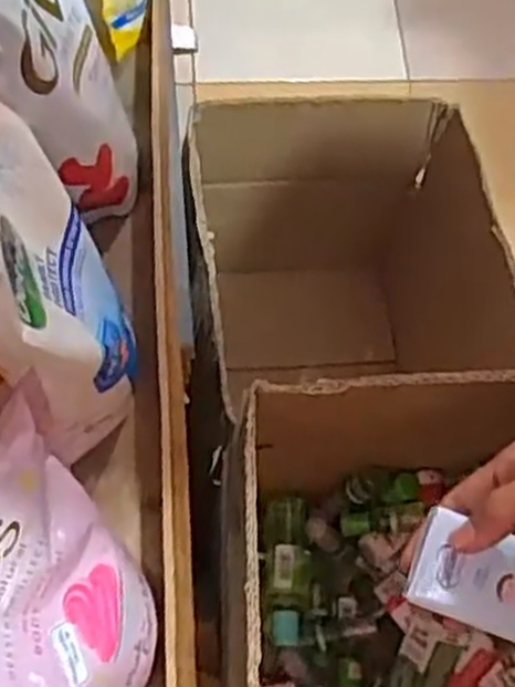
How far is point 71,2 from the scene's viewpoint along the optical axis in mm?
446

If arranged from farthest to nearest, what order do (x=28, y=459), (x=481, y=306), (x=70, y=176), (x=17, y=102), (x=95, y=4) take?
1. (x=481, y=306)
2. (x=95, y=4)
3. (x=70, y=176)
4. (x=17, y=102)
5. (x=28, y=459)

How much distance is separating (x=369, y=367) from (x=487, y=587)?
2.152 ft

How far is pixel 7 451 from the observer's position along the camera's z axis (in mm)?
285

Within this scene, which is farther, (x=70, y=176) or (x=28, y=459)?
(x=70, y=176)

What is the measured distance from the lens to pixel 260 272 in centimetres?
110.6

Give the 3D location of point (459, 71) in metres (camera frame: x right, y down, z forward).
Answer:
(0.375, -0.510, 1.642)

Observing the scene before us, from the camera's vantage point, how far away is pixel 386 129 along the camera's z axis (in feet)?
3.02

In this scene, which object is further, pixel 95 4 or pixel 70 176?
pixel 95 4

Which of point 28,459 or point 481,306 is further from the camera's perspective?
point 481,306

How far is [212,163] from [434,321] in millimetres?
305

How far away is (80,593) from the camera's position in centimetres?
34.1

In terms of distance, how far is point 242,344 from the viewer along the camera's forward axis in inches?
42.72

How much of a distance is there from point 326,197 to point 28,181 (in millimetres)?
658

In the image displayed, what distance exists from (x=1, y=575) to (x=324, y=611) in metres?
0.48

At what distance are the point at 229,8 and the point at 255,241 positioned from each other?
31.84 inches

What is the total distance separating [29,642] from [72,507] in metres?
0.06

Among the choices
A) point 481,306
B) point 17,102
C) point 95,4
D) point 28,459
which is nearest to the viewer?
point 28,459

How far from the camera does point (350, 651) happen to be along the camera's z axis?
0.72m

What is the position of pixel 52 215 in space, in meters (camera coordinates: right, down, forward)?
(-0.096, -0.060, 0.400)

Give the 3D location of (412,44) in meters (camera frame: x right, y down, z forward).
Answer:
(0.298, -0.578, 1.691)

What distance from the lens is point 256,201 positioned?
101.1 cm

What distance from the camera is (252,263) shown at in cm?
109.4
